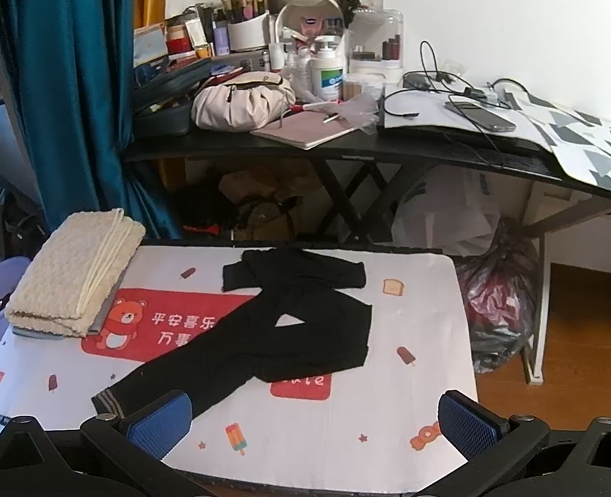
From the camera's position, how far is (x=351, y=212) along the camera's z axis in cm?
80.1

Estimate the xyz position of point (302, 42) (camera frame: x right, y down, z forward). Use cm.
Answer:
(-1.0, -50.9, 85.4)

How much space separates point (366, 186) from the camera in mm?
1124

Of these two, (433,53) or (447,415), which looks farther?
(433,53)

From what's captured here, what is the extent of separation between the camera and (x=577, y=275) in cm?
120.7

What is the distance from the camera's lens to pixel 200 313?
0.61 m

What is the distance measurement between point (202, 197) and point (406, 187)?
541 mm

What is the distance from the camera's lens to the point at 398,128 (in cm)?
66.7

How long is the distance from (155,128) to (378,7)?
23.57 inches

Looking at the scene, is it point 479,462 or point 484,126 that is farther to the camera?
point 484,126

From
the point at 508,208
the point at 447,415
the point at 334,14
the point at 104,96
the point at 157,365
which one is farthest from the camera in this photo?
the point at 508,208

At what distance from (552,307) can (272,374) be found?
1.06m

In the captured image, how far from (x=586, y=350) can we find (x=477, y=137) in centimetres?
85.1

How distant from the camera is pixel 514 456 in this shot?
0.206 feet

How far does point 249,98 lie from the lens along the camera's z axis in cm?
69.1

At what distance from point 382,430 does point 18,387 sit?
59.4 centimetres

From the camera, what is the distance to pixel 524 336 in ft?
2.97

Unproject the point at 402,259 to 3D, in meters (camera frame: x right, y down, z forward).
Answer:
(0.179, 0.018, 0.697)

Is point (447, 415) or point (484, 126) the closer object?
point (447, 415)

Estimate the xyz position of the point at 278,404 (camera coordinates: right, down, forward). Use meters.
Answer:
(-0.036, 0.203, 0.477)

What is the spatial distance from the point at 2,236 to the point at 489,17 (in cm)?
181.3

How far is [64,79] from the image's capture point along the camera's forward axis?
0.55m

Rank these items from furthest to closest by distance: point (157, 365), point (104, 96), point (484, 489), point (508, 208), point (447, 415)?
point (508, 208)
point (104, 96)
point (157, 365)
point (447, 415)
point (484, 489)
